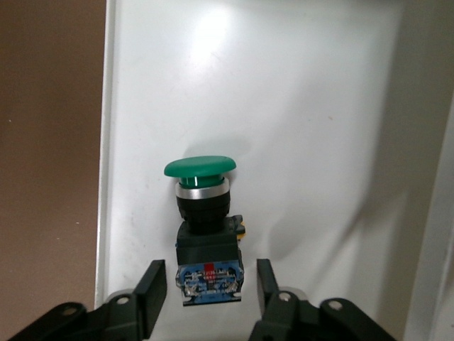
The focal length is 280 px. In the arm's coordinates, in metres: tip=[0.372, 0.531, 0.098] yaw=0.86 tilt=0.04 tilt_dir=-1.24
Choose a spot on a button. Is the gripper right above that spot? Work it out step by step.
Button: at (204, 227)
Going straight down, the gripper lands at: (211, 264)
Error right in the image ≈ -0.005 m
Error up in the image ≈ 0.022 m
Image right, in the arm's axes = (cos(yaw), sin(yaw)) = (cos(0.86), sin(0.86)) = (0.652, 0.758)
Image up, in the arm's axes = (-sin(yaw), cos(yaw)) = (-0.758, 0.652)
Move = error right * image right + error up * image up = -0.005 * (0.652, 0.758) + 0.022 * (-0.758, 0.652) = (-0.020, 0.011) m
New position = tip + move = (0.372, 0.531) + (-0.020, 0.011) = (0.352, 0.542) m
Distance to move = sqrt((-0.020)^2 + 0.011^2) = 0.023 m
Lined up (within 0.02 m)? 0.023 >= 0.02, so no
